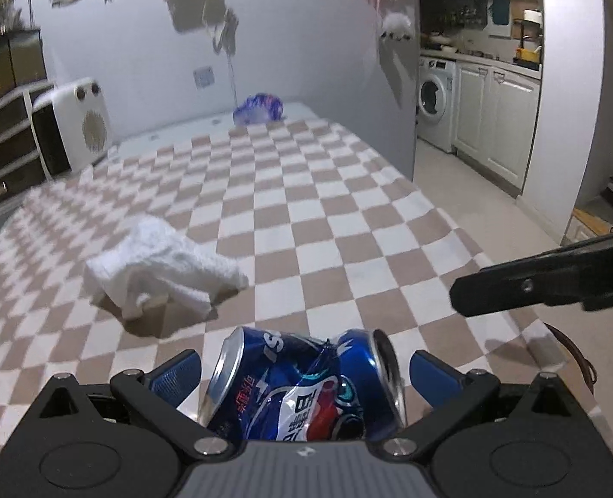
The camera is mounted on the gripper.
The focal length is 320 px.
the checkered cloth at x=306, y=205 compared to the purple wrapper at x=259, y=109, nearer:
the checkered cloth
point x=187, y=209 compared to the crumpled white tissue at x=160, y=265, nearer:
the crumpled white tissue at x=160, y=265
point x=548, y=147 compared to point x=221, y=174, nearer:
point x=221, y=174
